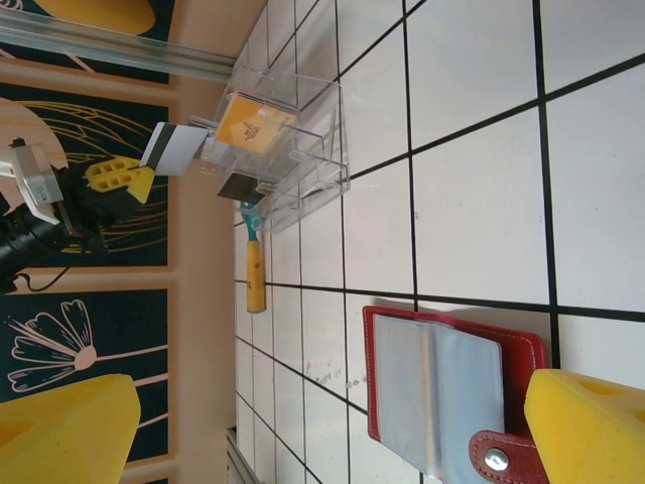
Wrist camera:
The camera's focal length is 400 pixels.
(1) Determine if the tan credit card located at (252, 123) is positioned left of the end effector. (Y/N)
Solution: Y
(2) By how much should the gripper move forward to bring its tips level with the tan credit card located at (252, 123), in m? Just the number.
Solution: 0.30
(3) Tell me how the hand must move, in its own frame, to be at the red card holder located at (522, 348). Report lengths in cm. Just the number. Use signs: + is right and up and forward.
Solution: 9, -5, 7
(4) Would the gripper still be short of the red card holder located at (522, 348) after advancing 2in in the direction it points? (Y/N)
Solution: Y
